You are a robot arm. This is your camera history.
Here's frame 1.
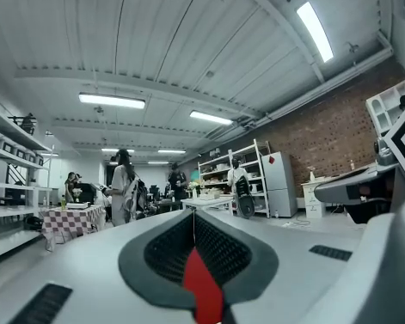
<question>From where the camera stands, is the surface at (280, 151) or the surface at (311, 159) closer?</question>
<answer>In this photo, of the surface at (280, 151) and the surface at (311, 159), the one closer to the camera is the surface at (311, 159).</answer>
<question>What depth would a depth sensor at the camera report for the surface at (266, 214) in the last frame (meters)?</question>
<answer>Along the camera's viewing axis, the surface at (266, 214) in the last frame is 3.35 m out.</answer>
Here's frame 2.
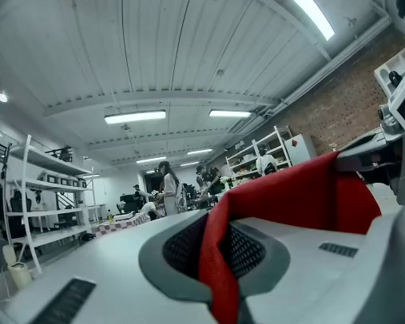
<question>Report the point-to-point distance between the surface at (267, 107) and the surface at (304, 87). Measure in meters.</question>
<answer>The surface at (304, 87) lies at a distance from the surface at (267, 107) of about 1.26 m.</answer>
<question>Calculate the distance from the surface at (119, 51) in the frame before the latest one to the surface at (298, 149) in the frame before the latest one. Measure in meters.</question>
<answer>The surface at (298, 149) in the frame before the latest one lies at a distance from the surface at (119, 51) in the frame before the latest one of about 4.34 m.</answer>
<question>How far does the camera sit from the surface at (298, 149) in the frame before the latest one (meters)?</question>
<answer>From where the picture was taken, the surface at (298, 149) in the frame before the latest one is about 3.03 m away.</answer>
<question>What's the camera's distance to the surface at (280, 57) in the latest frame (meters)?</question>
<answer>Along the camera's viewing axis, the surface at (280, 57) in the latest frame is 1.67 m out.</answer>
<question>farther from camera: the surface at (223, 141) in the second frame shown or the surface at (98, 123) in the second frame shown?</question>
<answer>Given the surface at (223, 141) in the second frame shown and the surface at (98, 123) in the second frame shown, the farther one from the lens is the surface at (223, 141) in the second frame shown.</answer>
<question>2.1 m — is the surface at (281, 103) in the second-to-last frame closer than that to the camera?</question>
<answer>No.</answer>
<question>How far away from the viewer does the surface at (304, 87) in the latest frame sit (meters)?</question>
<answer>Looking through the camera, the surface at (304, 87) in the latest frame is about 2.13 m away.</answer>
